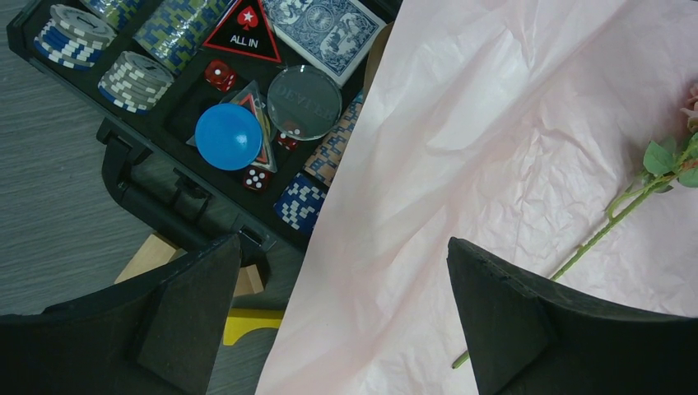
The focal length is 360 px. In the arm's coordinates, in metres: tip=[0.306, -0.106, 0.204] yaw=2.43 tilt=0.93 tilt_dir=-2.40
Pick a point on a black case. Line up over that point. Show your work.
Black case: pixel (155, 132)
Where the gripper would land: (327, 234)
Offset right in the image ≈ -0.121 m
Offset up in the image ≈ 0.074 m
Image right, in the arm's axes = (cos(yaw), sin(yaw)) = (cos(2.43), sin(2.43)) = (-0.757, 0.653)
Image up, in the arm's axes = (-sin(yaw), cos(yaw)) = (-0.653, -0.757)
Move = offset right * image right + offset up * image up = -0.121 * (-0.757, 0.653) + 0.074 * (-0.653, -0.757) = (0.043, -0.135) m
Goal = tip + move = (0.306, -0.106) + (0.043, -0.135) = (0.349, -0.241) m
Length of the move = sqrt(0.043^2 + (-0.135)^2) = 0.142 m
Lined up already (within 0.02 m)? 0.142 >= 0.02, so no
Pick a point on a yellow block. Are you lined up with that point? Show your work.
Yellow block: pixel (248, 320)
Where the gripper would land: (327, 234)
Offset right in the image ≈ -0.058 m
Offset up in the image ≈ -0.079 m
Image right, in the arm's axes = (cos(yaw), sin(yaw)) = (cos(2.43), sin(2.43)) = (-0.757, 0.653)
Image up, in the arm's axes = (-sin(yaw), cos(yaw)) = (-0.653, -0.757)
Move = offset right * image right + offset up * image up = -0.058 * (-0.757, 0.653) + (-0.079) * (-0.653, -0.757) = (0.095, 0.022) m
Goal = tip + move = (0.306, -0.106) + (0.095, 0.022) = (0.401, -0.084) m
Length of the move = sqrt(0.095^2 + 0.022^2) = 0.098 m
Lined up (within 0.02 m)? 0.098 >= 0.02, so no
